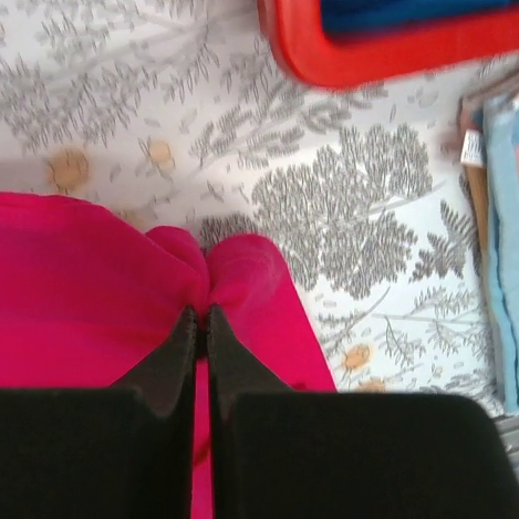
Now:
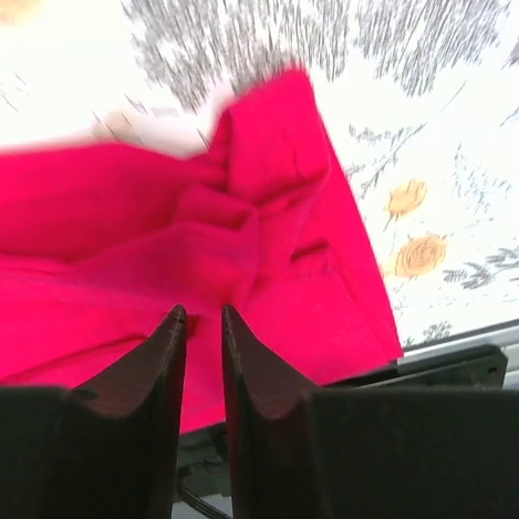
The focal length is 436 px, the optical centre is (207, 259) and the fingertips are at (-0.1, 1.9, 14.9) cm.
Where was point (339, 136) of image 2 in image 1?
[312, 321]
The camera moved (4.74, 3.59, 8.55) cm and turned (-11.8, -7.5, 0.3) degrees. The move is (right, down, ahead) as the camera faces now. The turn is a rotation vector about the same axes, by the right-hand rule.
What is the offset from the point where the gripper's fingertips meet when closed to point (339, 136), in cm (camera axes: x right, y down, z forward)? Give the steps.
In image 1: (312, 321)
Lens distortion: small
Without the rotation = (312, 321) rotated by (11.8, 7.5, -0.3) degrees = (374, 231)
Disparity in y = 231 − 136 = 95 px
Pixels from centre = 231 − 259 = -28 px
Depth = (focal length × move down − pixels from centre × move ahead) / disparity = (436 × 3.59 − (-28) × 8.55) / 95 = (1565.24 − (-239.4)) / 95 = 1804.64 / 95 = 19.0 cm
Right of the camera = (x − centre x) × depth / focal length = (339 − 207) × 19.0 / 436 = 5.8 cm
Down from the camera = (y − centre y) × depth / focal length = (136 − 259) × 19.0 / 436 = -5.4 cm
From the fingertips = (right, down, depth) − fingertips = (5.8, -5.4, 19.0) − (-0.1, 1.9, 14.9) = (5.9, -7.3, 4.1) cm
Between the fingers? no
